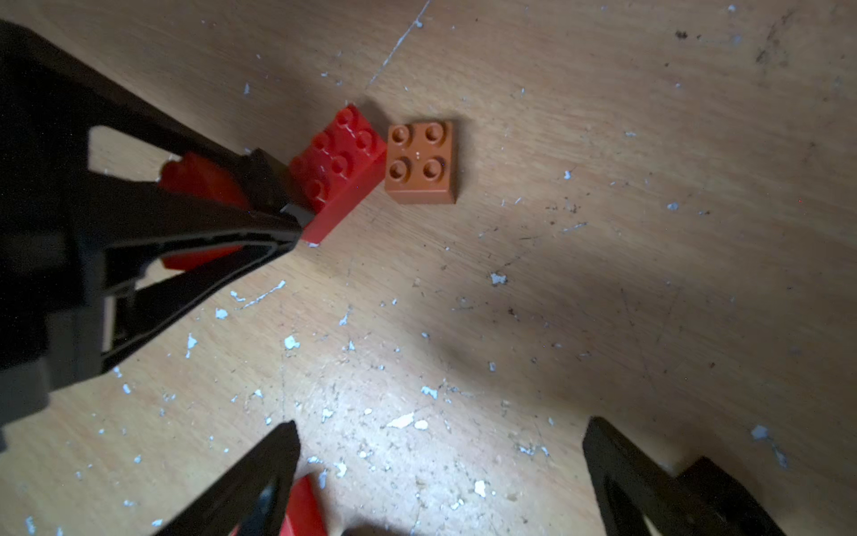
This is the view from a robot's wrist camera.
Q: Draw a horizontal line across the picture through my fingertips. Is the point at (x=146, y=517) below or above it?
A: Below.
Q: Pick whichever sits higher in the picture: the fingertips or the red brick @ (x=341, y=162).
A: The red brick @ (x=341, y=162).
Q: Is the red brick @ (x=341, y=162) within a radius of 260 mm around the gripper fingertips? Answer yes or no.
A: Yes.
